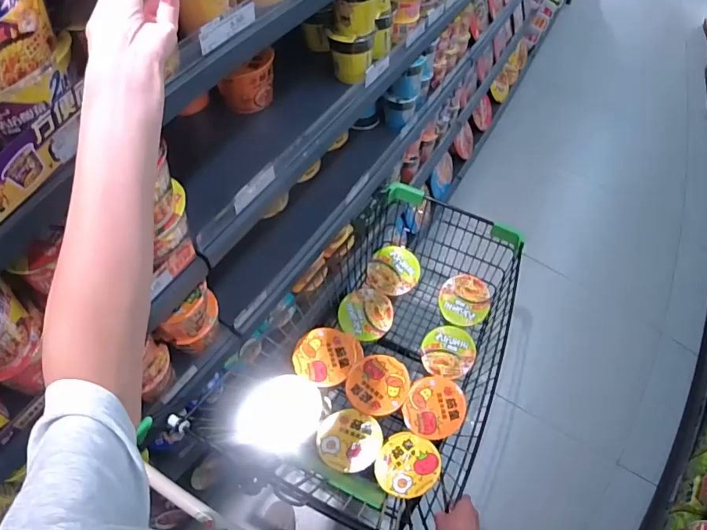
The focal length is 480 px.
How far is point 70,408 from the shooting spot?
0.884ft

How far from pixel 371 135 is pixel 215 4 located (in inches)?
34.19

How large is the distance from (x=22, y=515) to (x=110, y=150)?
0.24m

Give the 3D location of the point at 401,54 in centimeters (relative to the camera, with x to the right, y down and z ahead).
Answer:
(12.5, -48.1, 103.4)

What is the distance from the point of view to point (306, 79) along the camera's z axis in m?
1.03

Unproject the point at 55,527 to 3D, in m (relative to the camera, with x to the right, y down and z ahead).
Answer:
(-0.152, 0.152, 0.197)

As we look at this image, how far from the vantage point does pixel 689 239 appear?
7.282 feet

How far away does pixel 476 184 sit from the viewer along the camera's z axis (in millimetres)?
2076

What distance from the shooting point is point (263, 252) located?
1.11 m

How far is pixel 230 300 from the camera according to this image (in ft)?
3.35

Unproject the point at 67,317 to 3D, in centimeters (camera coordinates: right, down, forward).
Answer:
(-19.4, 4.1, 28.7)

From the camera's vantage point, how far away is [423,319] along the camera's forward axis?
132.1 cm

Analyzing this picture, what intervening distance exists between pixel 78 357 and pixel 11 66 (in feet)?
0.88

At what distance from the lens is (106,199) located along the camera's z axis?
280 millimetres

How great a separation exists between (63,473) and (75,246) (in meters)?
0.15

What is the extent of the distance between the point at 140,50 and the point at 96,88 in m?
0.04

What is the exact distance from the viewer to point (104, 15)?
25.9cm
